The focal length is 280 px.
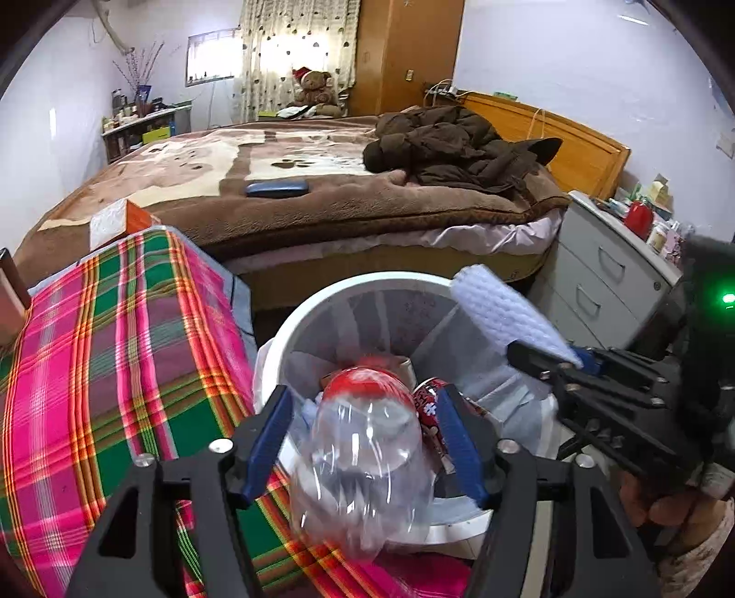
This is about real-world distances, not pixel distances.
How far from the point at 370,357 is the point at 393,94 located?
6.223 feet

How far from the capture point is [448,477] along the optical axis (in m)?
0.27

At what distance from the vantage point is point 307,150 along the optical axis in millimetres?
894

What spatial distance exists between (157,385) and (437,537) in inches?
8.29

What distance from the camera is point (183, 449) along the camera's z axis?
0.460ft

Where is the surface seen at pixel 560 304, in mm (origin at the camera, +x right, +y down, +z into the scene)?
(594, -43, 703)

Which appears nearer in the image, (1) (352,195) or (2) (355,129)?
(1) (352,195)

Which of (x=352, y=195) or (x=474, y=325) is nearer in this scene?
(x=474, y=325)

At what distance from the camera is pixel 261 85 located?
5.386 ft

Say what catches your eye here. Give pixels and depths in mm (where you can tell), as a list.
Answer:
- plastic bottle (362, 460)
- white liner bag (505, 391): 252 mm
- red drink can (426, 405): 251 mm
- plaid tablecloth (114, 345)
- white bin (367, 278): 271 mm

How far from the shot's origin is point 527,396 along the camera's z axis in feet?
0.73

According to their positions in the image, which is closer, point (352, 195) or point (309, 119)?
point (352, 195)

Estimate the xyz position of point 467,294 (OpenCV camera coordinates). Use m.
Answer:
(0.076, -0.018, 0.198)

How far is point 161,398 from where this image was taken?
0.16m

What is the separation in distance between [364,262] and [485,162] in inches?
19.74

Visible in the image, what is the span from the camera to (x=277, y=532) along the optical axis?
11.7 cm

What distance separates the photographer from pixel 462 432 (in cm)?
8.3

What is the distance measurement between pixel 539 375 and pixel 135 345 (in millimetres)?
301
